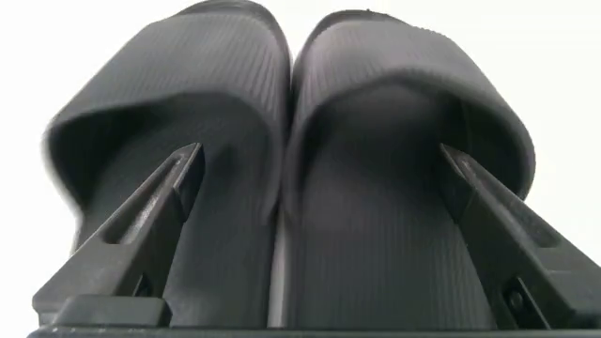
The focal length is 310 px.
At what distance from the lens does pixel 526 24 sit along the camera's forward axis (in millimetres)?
213

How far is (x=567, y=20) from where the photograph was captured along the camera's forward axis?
0.696 ft

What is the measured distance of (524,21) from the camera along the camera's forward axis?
21.5 centimetres
